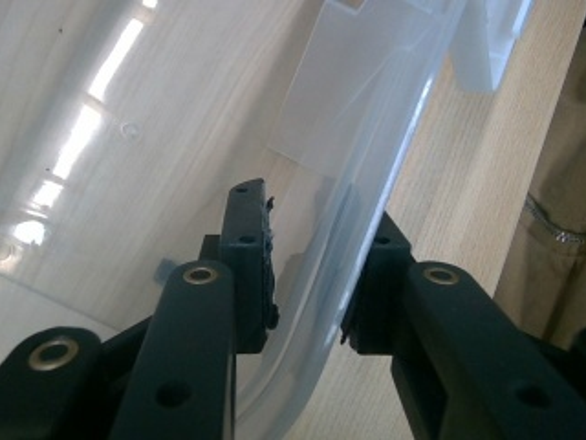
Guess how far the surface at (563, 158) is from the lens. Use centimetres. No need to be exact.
about 23 cm

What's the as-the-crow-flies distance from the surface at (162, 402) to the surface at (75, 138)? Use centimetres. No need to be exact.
about 14 cm

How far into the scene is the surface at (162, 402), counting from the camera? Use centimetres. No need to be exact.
about 5 cm

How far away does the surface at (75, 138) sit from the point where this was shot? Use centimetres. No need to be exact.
about 15 cm

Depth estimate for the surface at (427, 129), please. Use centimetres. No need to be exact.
about 19 cm

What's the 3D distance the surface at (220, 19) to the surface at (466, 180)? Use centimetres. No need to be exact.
about 13 cm

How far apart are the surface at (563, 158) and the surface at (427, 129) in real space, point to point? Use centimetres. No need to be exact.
about 10 cm

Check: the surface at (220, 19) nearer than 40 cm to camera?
yep

